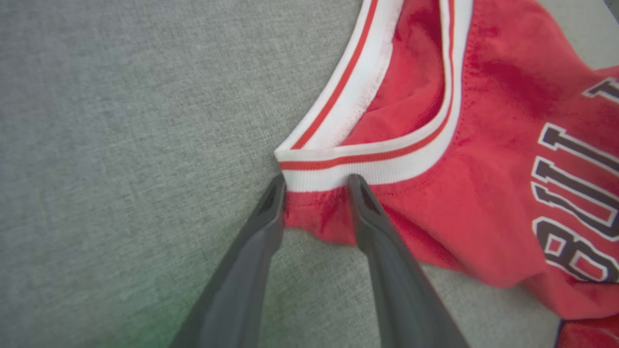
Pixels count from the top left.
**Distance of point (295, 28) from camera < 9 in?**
yes

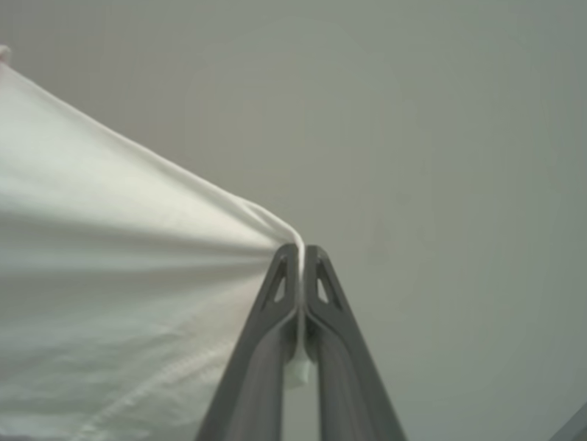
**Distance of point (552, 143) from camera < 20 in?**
yes

